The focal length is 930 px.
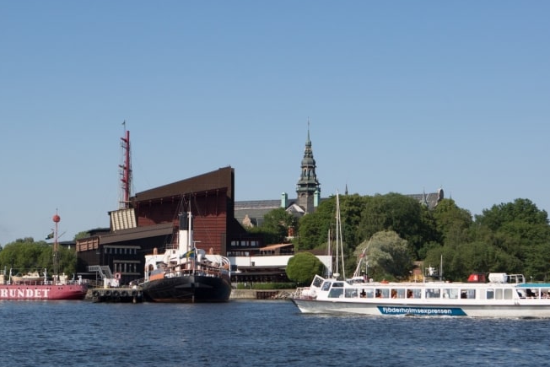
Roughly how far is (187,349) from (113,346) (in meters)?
5.72

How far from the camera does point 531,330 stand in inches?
2745

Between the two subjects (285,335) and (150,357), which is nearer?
(150,357)

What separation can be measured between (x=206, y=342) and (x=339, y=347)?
29.8 ft

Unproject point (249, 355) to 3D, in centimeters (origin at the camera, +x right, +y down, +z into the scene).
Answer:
(-143, 960, 5176)

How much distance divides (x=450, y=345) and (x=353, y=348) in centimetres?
620

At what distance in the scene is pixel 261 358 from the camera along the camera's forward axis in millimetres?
50385

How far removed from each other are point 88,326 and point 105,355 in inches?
1000

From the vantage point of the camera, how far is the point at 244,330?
71.7 metres

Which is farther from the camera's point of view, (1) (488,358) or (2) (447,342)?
(2) (447,342)

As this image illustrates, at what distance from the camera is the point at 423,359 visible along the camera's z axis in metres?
49.2

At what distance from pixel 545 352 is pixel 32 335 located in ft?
121

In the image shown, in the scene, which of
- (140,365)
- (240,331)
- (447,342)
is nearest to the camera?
(140,365)

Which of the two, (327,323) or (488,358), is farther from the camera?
(327,323)

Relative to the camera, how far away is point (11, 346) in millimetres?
59271

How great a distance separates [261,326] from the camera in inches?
2966

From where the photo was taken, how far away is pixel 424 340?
6071cm

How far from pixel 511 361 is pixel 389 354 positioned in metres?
6.78

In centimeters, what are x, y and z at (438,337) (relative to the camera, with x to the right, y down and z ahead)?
(1100, 1041, 6251)

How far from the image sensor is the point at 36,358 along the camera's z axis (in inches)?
2012

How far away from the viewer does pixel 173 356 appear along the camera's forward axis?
170ft

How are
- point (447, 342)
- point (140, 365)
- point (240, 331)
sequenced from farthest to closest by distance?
point (240, 331), point (447, 342), point (140, 365)

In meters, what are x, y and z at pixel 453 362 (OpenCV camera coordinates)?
(9.25, 9.27, 48.07)
